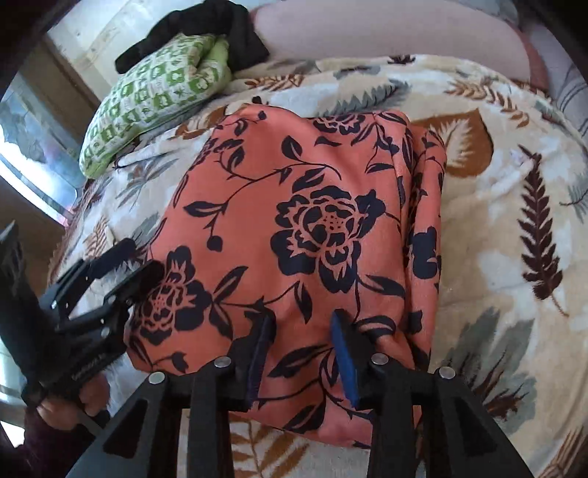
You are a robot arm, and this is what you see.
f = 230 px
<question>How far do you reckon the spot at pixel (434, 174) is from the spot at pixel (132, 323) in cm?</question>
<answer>24.0</answer>
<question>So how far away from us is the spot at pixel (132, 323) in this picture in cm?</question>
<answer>12.9</answer>
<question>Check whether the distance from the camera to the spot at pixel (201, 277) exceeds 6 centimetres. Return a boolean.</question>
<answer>True</answer>
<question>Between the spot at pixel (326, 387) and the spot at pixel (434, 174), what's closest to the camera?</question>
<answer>spot at pixel (326, 387)</answer>
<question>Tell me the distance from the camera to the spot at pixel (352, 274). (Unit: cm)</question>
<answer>11.9</answer>
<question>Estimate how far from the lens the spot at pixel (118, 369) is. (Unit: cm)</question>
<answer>17.3</answer>
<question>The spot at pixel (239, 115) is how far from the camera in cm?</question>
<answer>20.7</answer>
